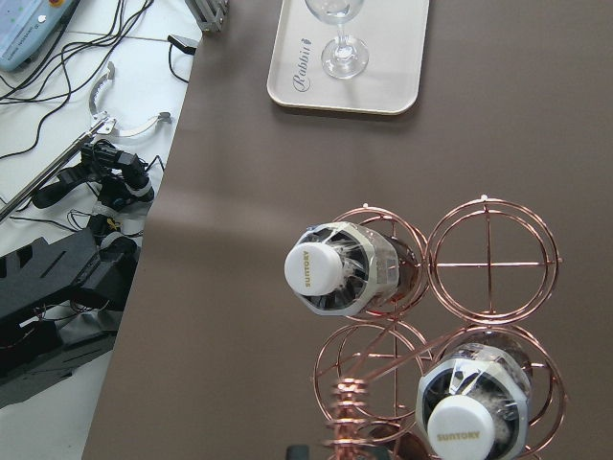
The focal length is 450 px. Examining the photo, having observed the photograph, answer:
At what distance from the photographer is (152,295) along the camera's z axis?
0.639 metres

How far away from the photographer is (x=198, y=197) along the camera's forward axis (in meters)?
0.658

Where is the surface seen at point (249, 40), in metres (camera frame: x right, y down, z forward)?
(-0.090, -0.300, 0.697)

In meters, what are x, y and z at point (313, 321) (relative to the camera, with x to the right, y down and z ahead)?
(0.009, 0.119, 0.595)

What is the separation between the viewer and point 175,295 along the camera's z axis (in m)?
0.633

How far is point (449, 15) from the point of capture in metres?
0.650

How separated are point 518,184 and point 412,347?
0.257 metres

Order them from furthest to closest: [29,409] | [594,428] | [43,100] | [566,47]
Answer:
[43,100] → [29,409] → [566,47] → [594,428]

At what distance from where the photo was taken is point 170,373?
24.09 inches

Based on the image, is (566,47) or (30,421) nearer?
(566,47)

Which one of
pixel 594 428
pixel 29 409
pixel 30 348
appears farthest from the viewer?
pixel 29 409

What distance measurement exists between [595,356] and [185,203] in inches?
22.55

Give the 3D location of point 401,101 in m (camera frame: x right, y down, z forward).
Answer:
(0.135, -0.187, 0.635)

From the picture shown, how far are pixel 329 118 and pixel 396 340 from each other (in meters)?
0.325

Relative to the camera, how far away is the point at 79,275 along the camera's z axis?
2.049 ft

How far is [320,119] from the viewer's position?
65.2 cm

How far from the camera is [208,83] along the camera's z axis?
0.694 m

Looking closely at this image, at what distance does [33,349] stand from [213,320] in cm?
31.3

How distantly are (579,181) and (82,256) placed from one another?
691mm

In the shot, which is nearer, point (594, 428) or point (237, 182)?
point (594, 428)

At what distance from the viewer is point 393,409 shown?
1.832 ft

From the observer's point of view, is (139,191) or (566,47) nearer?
(566,47)

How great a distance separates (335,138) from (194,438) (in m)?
0.453
